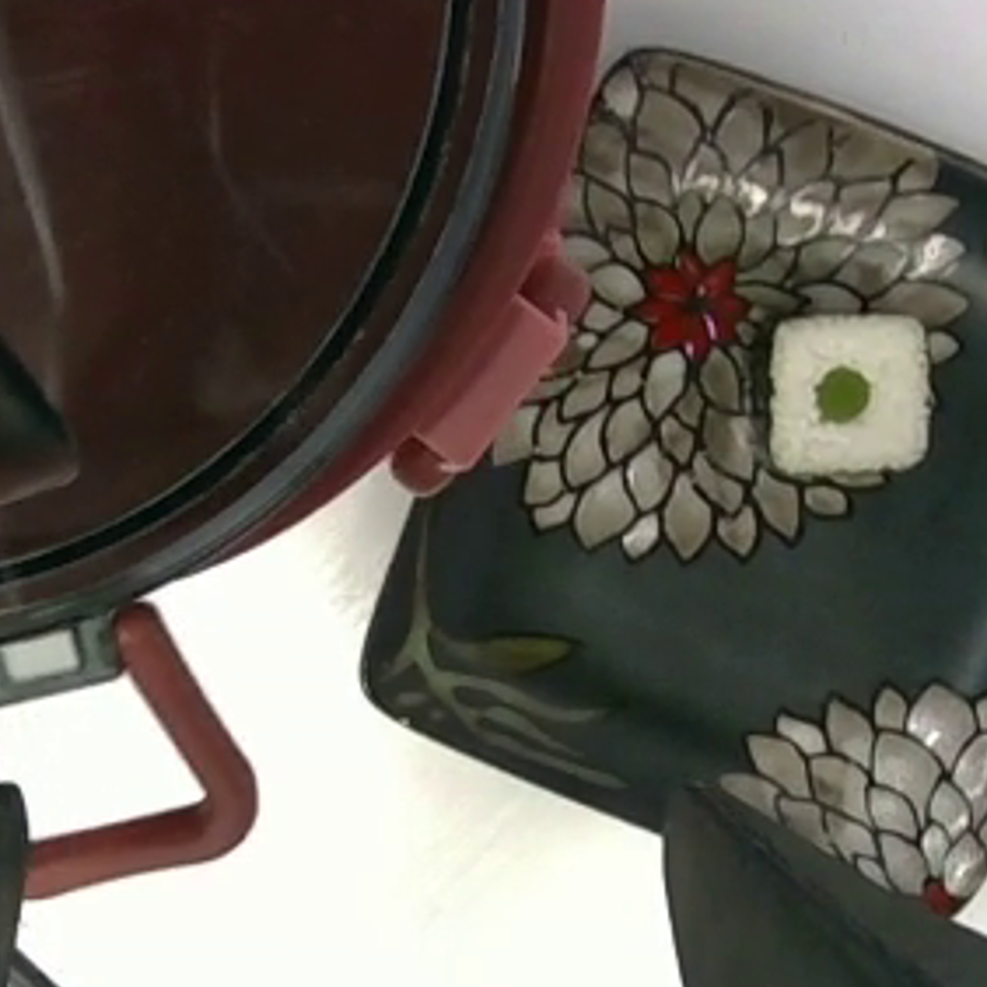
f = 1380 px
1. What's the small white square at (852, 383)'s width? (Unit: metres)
~0.040 m.
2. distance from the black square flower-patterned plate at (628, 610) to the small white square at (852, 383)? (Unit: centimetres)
~8.6 cm.
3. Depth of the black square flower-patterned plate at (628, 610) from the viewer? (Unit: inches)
~15.4 in.
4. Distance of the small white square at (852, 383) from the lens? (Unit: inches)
~13.9 in.
